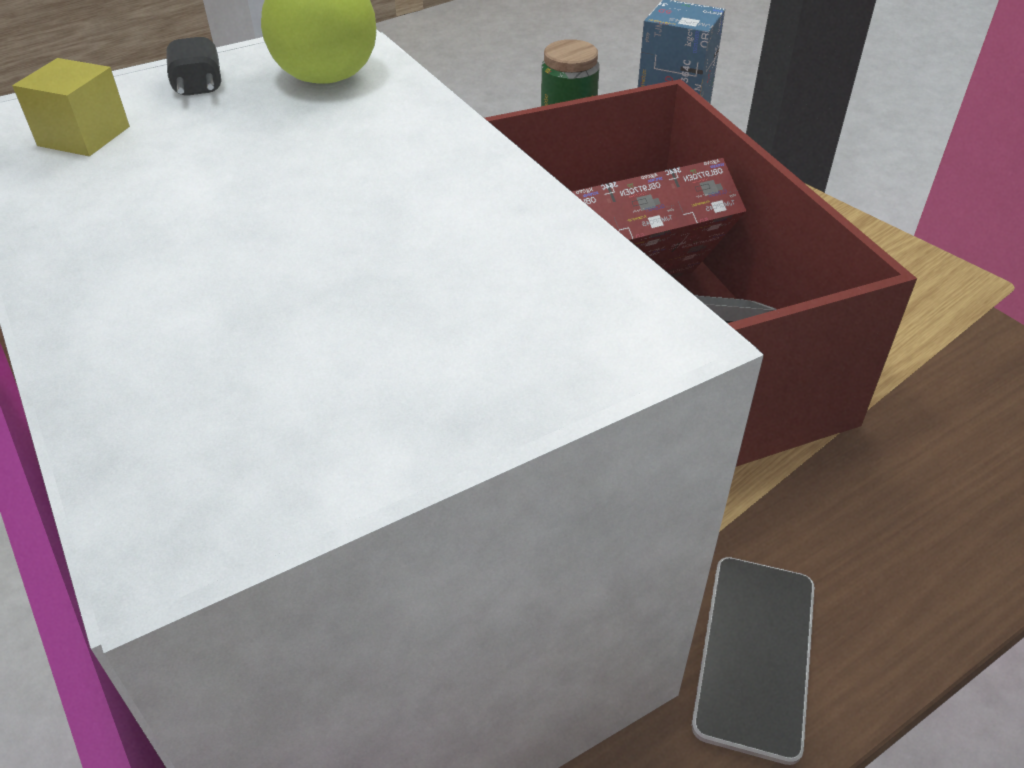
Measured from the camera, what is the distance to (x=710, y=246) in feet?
3.065

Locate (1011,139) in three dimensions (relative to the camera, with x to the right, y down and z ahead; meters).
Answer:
(1.012, -0.495, 1.832)

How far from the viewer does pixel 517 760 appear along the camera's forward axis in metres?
0.564

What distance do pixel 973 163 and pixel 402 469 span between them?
6.308 ft

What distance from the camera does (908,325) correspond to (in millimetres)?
937

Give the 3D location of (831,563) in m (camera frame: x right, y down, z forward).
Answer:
(0.257, 0.144, 0.726)

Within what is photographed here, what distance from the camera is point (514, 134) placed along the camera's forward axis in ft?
3.051

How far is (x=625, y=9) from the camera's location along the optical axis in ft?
12.756

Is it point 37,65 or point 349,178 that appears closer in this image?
point 349,178

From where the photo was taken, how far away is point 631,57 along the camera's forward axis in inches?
139.56

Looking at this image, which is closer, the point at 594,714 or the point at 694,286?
the point at 594,714

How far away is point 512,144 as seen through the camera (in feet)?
1.915

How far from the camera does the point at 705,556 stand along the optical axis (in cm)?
52.4

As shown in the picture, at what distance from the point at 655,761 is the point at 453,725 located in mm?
193

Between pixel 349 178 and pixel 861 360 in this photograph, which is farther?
pixel 861 360

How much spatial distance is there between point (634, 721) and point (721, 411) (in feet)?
0.985

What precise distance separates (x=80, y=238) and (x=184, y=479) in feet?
0.653
